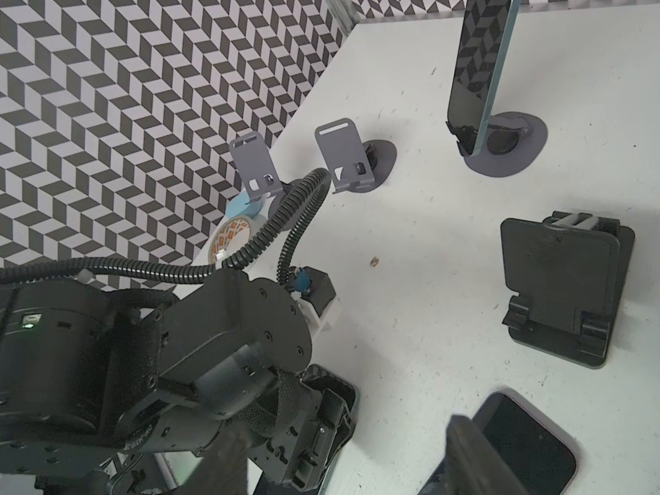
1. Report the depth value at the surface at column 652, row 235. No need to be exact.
30 centimeters.
